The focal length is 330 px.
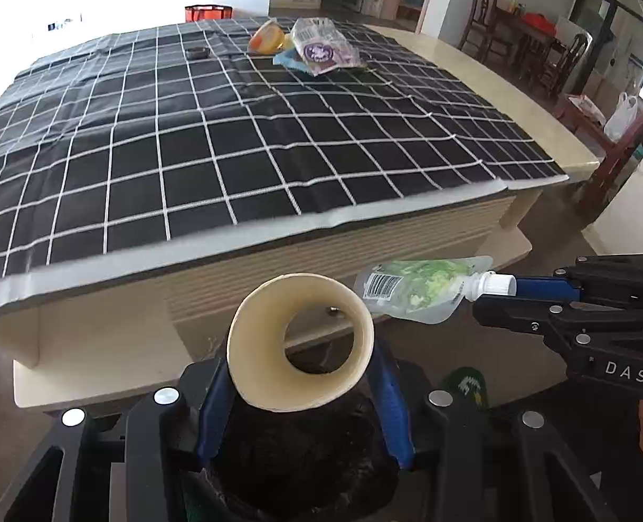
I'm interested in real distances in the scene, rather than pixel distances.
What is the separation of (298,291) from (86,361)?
53.0 cm

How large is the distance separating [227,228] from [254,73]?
29.5 cm

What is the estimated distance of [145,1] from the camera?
1.462 m

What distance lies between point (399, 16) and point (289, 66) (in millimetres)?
4348

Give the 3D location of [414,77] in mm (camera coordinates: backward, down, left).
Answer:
(-496, -325, -169)

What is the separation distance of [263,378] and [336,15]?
3.947 metres

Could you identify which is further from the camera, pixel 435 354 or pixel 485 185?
pixel 435 354

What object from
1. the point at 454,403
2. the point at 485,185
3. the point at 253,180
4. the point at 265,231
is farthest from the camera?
the point at 485,185

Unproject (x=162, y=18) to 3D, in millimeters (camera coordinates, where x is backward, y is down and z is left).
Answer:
(-1637, -1751, 1112)

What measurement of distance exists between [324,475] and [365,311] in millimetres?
448

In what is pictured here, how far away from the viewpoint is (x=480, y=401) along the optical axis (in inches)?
22.24

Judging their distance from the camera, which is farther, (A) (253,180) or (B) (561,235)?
(B) (561,235)

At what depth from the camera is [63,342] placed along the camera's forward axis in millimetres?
431

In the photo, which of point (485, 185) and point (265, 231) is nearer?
point (265, 231)

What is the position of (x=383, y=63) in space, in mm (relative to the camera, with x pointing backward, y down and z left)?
(-516, -366, -120)

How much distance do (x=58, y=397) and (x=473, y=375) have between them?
80.4 cm

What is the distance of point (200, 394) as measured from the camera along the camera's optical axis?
7.6 cm

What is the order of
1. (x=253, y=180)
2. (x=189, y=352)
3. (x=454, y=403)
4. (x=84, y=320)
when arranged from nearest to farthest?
(x=454, y=403) → (x=253, y=180) → (x=189, y=352) → (x=84, y=320)

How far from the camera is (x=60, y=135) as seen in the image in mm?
251

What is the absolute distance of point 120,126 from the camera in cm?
27.0

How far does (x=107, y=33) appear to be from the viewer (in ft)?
4.940

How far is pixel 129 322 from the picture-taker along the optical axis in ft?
1.608

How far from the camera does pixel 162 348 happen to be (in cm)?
47.9
